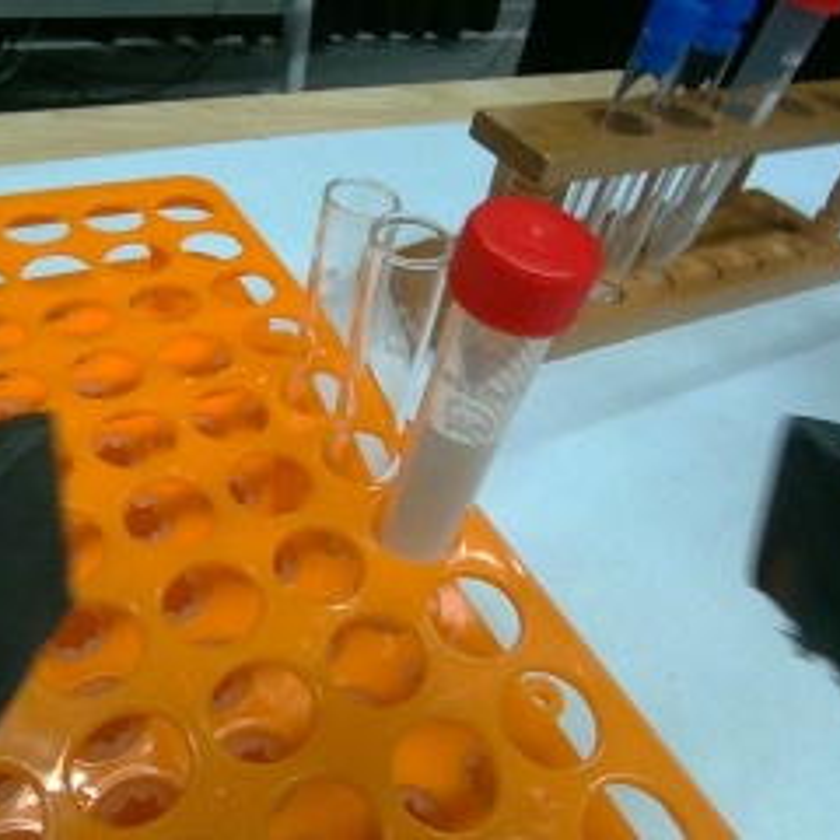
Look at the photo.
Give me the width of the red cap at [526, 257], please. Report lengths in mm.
19
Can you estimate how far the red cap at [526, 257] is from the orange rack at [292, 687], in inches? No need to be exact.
3
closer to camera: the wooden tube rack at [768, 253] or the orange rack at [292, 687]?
orange rack
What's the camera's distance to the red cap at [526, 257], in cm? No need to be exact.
10
